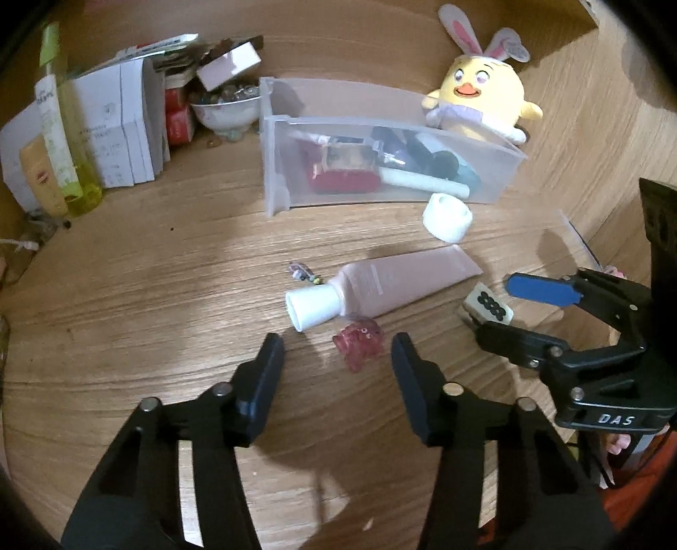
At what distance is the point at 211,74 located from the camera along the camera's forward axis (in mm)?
205

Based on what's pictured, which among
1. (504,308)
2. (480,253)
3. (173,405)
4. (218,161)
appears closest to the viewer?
(173,405)

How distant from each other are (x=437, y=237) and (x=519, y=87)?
0.34m

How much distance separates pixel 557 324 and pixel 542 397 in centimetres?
7.6

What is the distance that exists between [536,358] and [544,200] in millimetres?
365

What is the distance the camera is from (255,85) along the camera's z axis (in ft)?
0.82

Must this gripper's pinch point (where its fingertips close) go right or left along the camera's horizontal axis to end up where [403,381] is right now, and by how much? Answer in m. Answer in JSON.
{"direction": "right", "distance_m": 0.026}

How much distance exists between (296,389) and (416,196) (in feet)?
0.62

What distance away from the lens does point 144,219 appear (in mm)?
171

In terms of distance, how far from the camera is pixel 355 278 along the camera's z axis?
0.460ft

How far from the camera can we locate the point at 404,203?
0.23 m

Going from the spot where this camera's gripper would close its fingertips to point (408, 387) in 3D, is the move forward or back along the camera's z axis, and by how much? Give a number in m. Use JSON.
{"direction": "back", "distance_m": 0.045}

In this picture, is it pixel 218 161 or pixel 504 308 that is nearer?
pixel 504 308

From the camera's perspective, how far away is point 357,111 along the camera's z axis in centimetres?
28.1

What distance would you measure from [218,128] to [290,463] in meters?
0.33

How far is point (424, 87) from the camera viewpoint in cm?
36.8

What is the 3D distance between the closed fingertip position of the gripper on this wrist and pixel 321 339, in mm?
9

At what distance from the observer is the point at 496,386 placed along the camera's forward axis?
4.93 inches

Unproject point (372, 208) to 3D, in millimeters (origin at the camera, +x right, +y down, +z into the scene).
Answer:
(29, -54, 212)

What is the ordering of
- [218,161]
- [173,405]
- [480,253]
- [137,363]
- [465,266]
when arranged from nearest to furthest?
[173,405] → [137,363] → [465,266] → [480,253] → [218,161]

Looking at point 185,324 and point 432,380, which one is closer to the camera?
point 432,380

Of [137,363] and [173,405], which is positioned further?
[137,363]

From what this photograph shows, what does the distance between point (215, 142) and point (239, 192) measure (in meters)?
0.12

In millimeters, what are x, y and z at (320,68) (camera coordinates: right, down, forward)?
(-26, -311, 303)

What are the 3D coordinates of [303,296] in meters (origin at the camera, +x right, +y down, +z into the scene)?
(-0.017, 0.011, 0.125)

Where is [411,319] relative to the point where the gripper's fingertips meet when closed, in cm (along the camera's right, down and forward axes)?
(4.4, -0.7, 1.9)

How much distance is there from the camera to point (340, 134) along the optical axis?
151mm
